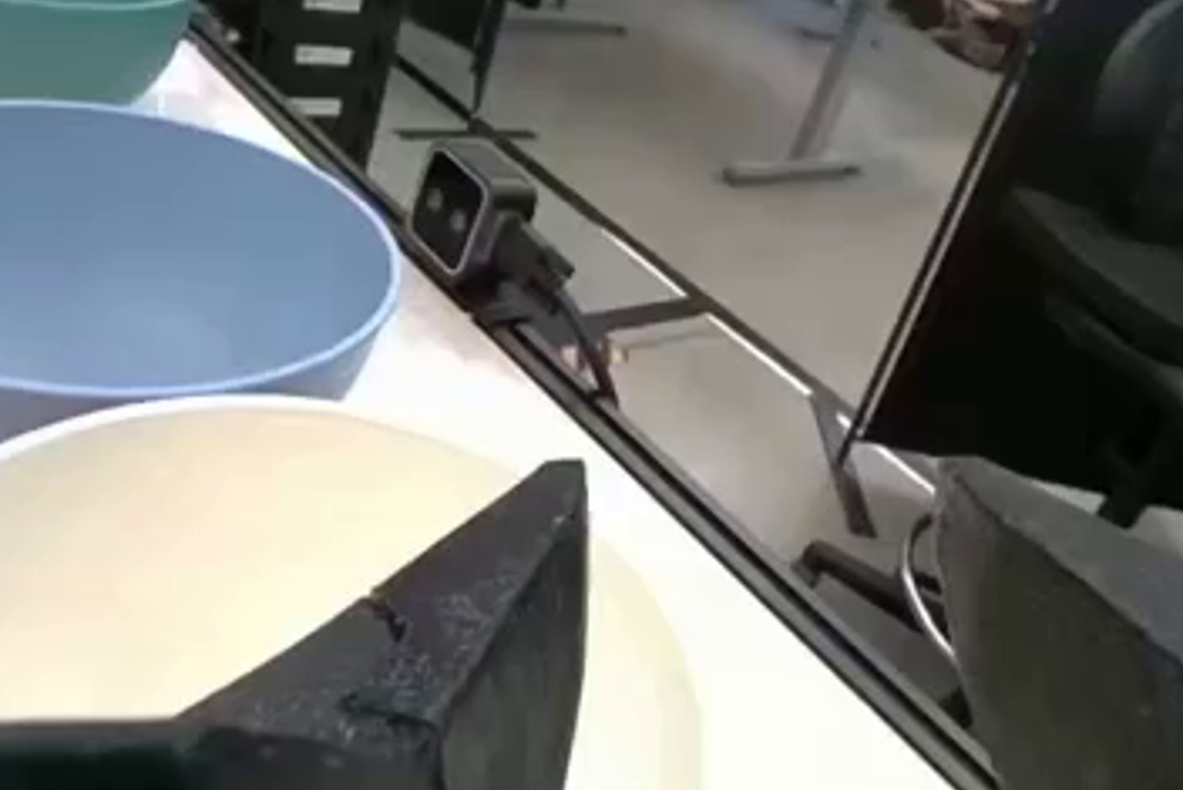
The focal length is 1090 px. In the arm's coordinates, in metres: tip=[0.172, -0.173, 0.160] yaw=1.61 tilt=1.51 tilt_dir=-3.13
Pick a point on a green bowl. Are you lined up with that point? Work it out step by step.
Green bowl: pixel (25, 21)
Where the gripper would land if lowered straight down: below the image
Offset right in the image ≈ -0.237 m
Offset up in the image ≈ 0.323 m
Image right, in the arm's axes = (cos(yaw), sin(yaw)) = (cos(1.61), sin(1.61)) = (-0.039, 0.999)
Image up, in the arm's axes = (-sin(yaw), cos(yaw)) = (-0.999, -0.039)
Move = offset right * image right + offset up * image up = -0.237 * (-0.039, 0.999) + 0.323 * (-0.999, -0.039) = (-0.313, -0.249) m
Goal = tip + move = (0.172, -0.173) + (-0.313, -0.249) = (-0.141, -0.422) m
Length of the move = sqrt((-0.313)^2 + (-0.249)^2) = 0.400 m
Lined up (within 0.02 m)? 0.400 >= 0.02, so no
